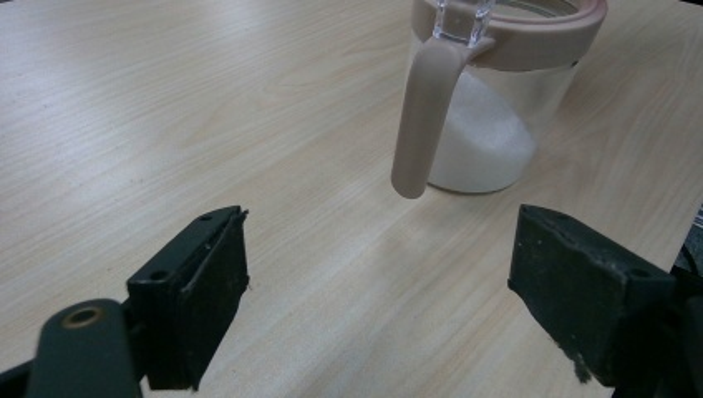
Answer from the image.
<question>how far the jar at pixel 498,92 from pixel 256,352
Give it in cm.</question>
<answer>15.0 centimetres</answer>
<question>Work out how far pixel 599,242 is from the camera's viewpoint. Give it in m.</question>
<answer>0.076 metres</answer>
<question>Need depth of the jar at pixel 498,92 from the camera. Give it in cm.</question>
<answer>15.7 centimetres</answer>
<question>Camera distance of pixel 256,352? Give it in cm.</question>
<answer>14.4 centimetres</answer>
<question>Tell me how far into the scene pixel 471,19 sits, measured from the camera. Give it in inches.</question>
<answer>5.0 inches</answer>
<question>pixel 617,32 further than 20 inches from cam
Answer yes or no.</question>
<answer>no</answer>
